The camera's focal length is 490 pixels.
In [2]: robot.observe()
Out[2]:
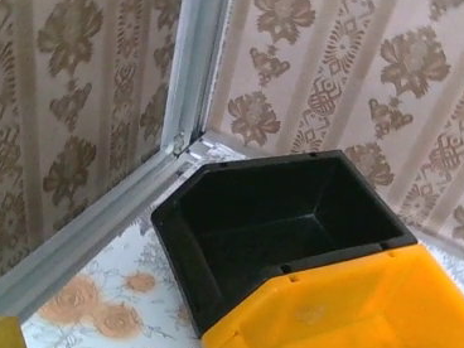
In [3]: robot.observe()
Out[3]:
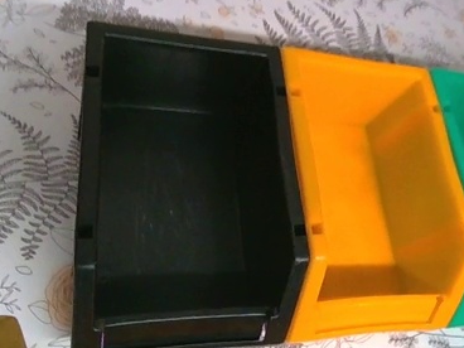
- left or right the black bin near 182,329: Left
